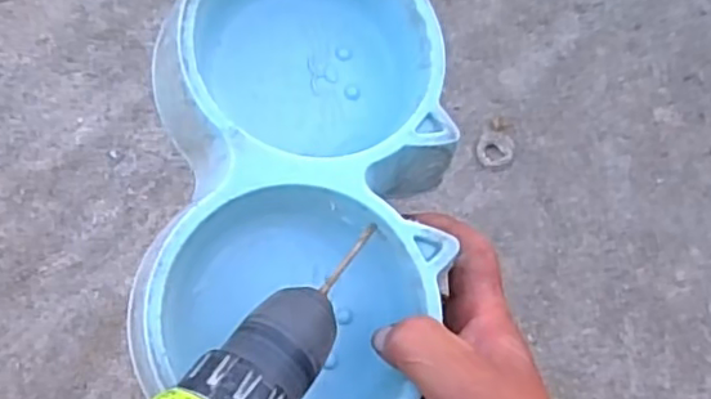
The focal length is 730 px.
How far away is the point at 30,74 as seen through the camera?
1.104m

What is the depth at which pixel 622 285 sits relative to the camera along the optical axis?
1.039 metres

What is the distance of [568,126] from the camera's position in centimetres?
119.5

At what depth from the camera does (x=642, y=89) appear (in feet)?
4.161

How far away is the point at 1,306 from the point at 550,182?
0.795m

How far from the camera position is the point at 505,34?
51.70 inches

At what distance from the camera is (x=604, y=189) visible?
1139 millimetres

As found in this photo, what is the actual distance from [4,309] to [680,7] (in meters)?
1.243

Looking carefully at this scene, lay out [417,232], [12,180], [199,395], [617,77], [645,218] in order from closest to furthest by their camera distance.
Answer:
[199,395] < [417,232] < [12,180] < [645,218] < [617,77]

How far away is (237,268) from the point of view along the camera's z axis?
34.6cm

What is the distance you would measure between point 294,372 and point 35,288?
2.470 feet

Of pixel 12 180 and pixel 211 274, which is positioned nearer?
pixel 211 274

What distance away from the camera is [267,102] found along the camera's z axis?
14.59 inches

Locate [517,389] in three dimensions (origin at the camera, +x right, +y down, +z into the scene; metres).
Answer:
(0.067, 0.080, 0.308)

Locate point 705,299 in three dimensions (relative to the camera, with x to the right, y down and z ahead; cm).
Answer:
(48.2, 13.9, 104.0)

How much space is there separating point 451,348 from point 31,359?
2.396 ft

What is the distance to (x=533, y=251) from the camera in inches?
41.88

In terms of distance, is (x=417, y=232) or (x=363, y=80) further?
(x=363, y=80)

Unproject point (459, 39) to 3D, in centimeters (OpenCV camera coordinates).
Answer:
(17.8, -27.8, 130.2)

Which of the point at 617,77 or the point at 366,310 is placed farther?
the point at 617,77

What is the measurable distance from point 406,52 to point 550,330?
0.705m

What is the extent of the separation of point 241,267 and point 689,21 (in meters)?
1.260

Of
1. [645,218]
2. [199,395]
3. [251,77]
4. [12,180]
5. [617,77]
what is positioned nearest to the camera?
[199,395]
